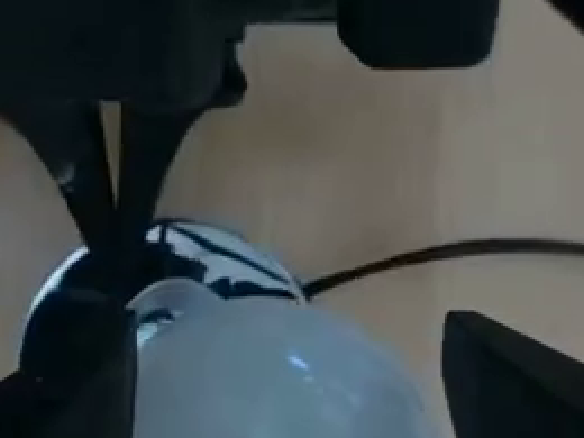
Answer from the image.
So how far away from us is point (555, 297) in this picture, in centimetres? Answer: 27.9 centimetres
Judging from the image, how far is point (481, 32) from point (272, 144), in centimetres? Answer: 9.7 centimetres
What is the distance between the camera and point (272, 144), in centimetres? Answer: 25.7 centimetres
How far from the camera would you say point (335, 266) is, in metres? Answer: 0.260 metres
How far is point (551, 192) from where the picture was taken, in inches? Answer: 11.1 inches
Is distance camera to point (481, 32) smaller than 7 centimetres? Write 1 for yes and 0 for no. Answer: 0
